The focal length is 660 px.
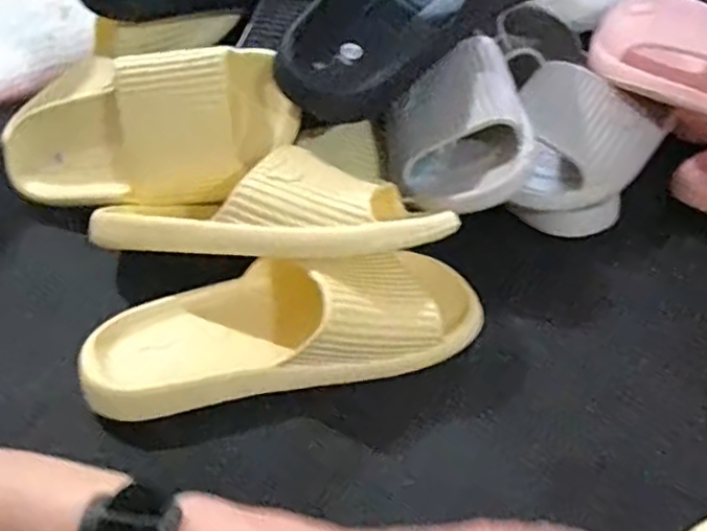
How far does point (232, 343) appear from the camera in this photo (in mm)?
424

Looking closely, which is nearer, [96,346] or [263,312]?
[96,346]

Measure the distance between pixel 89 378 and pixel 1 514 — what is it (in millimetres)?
145

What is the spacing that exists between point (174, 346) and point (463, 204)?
0.215 metres

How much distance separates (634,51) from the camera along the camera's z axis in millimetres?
526

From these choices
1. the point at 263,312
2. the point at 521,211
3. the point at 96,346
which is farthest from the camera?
the point at 521,211

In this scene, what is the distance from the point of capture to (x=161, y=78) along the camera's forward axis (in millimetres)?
461

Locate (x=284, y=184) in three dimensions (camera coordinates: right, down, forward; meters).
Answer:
(-0.043, -0.051, 0.418)

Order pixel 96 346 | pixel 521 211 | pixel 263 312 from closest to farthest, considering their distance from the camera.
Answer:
pixel 96 346, pixel 263 312, pixel 521 211

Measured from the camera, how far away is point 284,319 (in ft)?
1.494

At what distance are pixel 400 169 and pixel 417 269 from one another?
0.095 metres

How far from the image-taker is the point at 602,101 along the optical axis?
526 millimetres

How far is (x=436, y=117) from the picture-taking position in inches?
19.16

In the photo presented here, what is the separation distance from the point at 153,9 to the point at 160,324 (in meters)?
0.259

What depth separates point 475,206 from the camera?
0.456 metres

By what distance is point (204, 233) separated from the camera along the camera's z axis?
1.375ft

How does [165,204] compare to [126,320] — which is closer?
[126,320]

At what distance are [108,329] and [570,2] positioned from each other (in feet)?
2.164

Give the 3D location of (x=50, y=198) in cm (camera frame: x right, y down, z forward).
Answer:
(-24.2, -5.4, 52.8)

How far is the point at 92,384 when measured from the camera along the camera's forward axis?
15.60 inches

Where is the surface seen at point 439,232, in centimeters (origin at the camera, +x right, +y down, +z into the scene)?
(5.5, -2.1, 42.1)

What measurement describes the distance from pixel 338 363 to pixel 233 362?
0.065 meters

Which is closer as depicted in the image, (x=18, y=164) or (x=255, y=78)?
(x=255, y=78)
